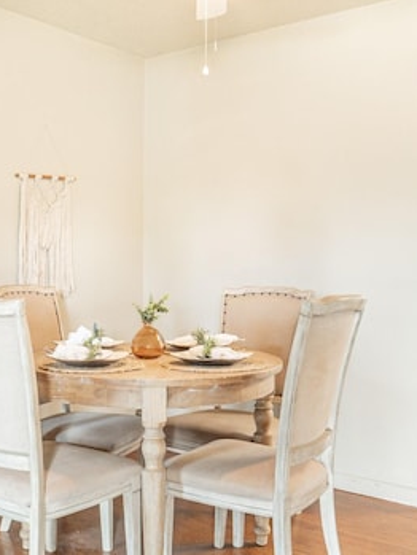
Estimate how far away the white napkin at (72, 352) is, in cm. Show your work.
Edges: (50, 352), (90, 355)
Actual size ~ 13.8 cm
Apparent size = sqrt((90 - 50)**2 + (355 - 352)**2) = 40 px
Focal length ~ 630 px
Distance = focal length * actual size / apparent size = 630 * 13.8 / 40 = 217.3 cm
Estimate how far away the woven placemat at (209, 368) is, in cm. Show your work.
Edges: (165, 366), (265, 367)
Actual size ~ 34.8 cm
Apparent size = sqrt((265 - 165)**2 + (367 - 366)**2) = 100 px
Distance = focal length * actual size / apparent size = 630 * 34.8 / 100 = 219.2 cm
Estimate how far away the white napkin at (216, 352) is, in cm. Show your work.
Edges: (188, 350), (239, 353)
Actual size ~ 18.4 cm
Apparent size = sqrt((239 - 188)**2 + (353 - 350)**2) = 51 px
Distance = focal length * actual size / apparent size = 630 * 18.4 / 51 = 227.3 cm
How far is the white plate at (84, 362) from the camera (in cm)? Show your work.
Edges: (52, 361), (128, 355)
Actual size ~ 26.3 cm
Apparent size = sqrt((128 - 52)**2 + (361 - 355)**2) = 76 px
Distance = focal length * actual size / apparent size = 630 * 26.3 / 76 = 218.0 cm
